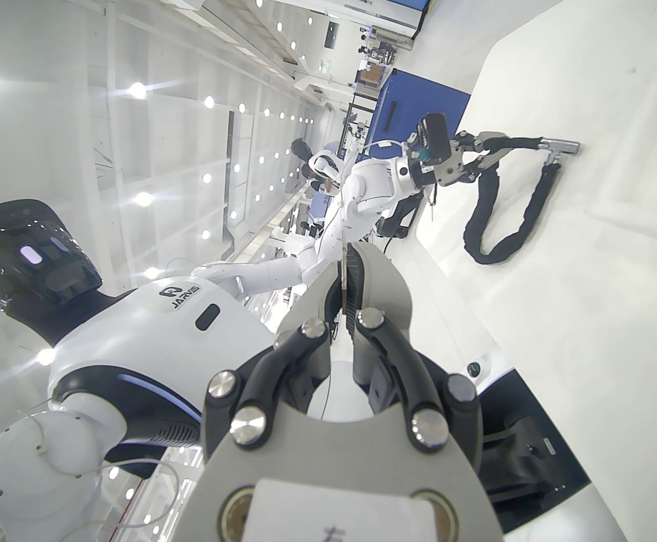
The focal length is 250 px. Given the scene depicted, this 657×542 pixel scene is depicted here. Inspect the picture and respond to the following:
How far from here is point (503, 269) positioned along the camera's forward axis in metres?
0.419

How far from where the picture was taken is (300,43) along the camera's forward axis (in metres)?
6.043

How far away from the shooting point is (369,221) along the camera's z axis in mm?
549

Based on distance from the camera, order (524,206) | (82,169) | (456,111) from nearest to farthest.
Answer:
1. (524,206)
2. (456,111)
3. (82,169)

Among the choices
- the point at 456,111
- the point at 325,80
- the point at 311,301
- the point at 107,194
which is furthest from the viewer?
the point at 325,80

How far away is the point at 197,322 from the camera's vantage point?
42.9cm

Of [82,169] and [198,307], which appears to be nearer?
[198,307]

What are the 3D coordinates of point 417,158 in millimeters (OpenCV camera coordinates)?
(148, -170, 431)

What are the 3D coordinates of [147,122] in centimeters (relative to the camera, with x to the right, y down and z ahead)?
(-274.1, -194.8, 342.4)

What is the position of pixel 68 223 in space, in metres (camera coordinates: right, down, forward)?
(-3.148, -0.384, 2.666)

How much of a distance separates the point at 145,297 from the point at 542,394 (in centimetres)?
63.0

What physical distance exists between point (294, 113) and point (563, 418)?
7652 millimetres

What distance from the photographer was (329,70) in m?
6.284

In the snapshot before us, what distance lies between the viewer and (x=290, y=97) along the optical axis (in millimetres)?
6440

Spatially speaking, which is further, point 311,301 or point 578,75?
point 578,75

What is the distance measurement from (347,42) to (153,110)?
4920mm

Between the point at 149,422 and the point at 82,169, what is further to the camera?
the point at 82,169

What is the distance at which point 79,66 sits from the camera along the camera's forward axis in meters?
2.372

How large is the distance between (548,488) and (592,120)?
0.772 metres

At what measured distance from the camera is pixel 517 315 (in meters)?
0.365

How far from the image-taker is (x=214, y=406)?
0.211ft

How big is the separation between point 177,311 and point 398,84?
123.6 cm

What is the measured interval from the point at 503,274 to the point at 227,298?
20.85 inches
